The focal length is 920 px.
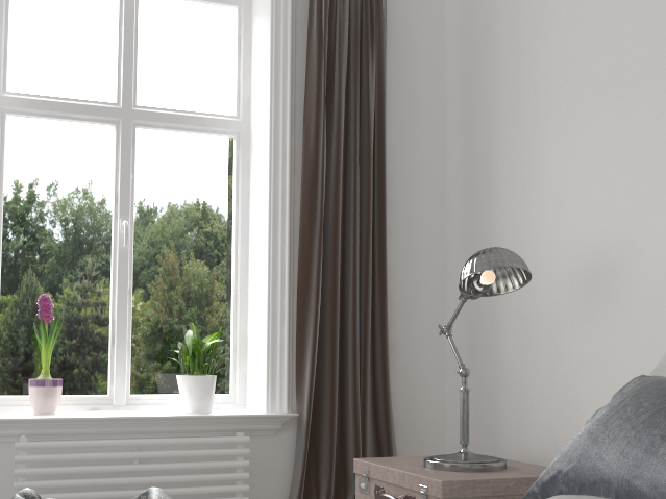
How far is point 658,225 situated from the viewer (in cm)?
292

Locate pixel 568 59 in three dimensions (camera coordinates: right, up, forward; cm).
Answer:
(86, 69, 341)

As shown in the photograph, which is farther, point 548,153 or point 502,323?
point 502,323

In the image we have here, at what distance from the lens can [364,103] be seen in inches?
158

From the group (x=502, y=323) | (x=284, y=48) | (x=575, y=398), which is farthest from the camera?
(x=284, y=48)

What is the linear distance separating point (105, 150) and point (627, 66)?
218 centimetres

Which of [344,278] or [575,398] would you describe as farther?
[344,278]

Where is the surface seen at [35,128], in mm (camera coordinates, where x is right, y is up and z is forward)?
(-1255, 510, 3921)

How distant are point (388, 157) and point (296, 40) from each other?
0.65m

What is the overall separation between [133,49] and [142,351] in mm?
1323

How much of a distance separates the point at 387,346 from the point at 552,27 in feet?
4.71

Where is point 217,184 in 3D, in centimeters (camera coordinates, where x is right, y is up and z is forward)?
(-52, 29, 419)

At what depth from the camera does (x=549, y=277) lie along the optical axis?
11.3 feet

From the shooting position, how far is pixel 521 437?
11.6 ft

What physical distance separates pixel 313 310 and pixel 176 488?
0.89m

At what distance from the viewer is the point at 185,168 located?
4147 mm

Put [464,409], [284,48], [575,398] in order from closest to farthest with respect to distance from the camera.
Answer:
[464,409], [575,398], [284,48]

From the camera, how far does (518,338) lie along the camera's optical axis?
3603 millimetres

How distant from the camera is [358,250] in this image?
153 inches

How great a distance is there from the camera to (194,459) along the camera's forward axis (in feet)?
12.0

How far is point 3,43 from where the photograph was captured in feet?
12.7

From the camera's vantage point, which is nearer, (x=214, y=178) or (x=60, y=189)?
(x=60, y=189)

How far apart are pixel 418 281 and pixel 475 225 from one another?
1.24 ft
